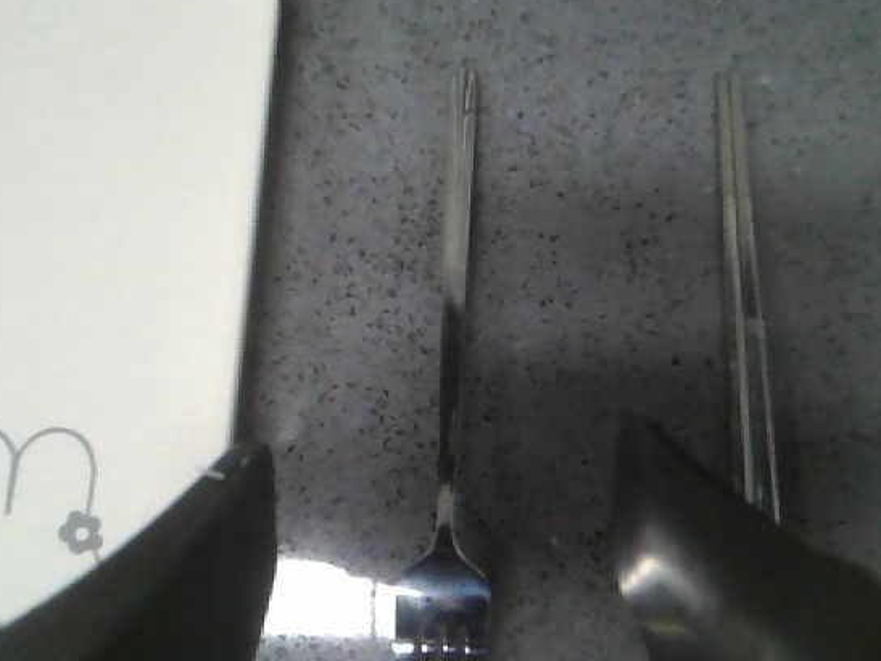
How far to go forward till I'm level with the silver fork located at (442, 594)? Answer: approximately 7.1 centimeters
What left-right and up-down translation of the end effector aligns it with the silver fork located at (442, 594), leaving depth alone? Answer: left 0.2 centimeters, down 8.1 centimeters
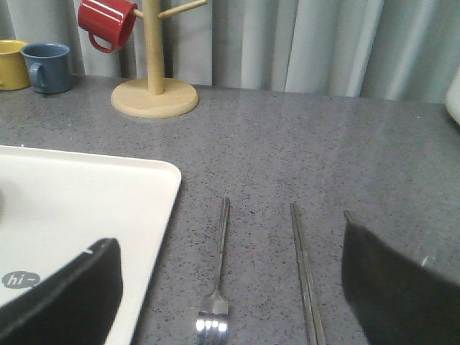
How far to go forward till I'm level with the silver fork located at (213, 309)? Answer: approximately 14.0 centimeters
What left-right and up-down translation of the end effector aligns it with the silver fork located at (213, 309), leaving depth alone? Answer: left 1.6 centimeters, down 14.9 centimeters
